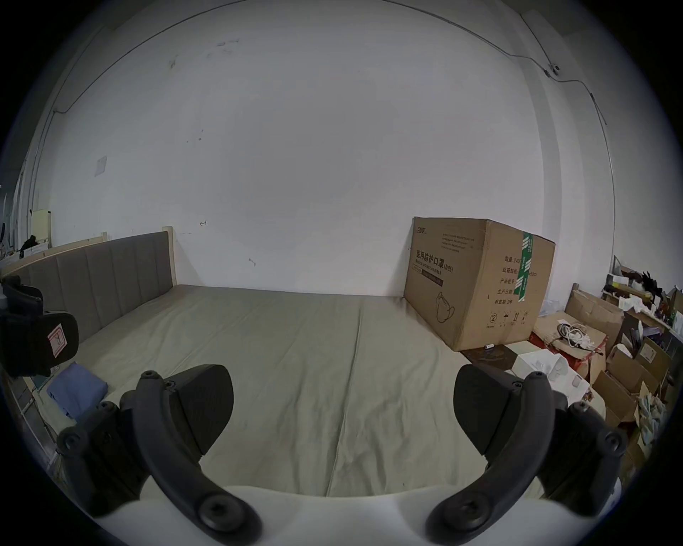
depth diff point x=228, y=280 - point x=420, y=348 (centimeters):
44.2
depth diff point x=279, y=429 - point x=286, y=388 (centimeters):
-12.2
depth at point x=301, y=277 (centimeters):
114.6
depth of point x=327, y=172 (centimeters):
101.0
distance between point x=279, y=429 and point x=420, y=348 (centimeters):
54.0
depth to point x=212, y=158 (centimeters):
91.2
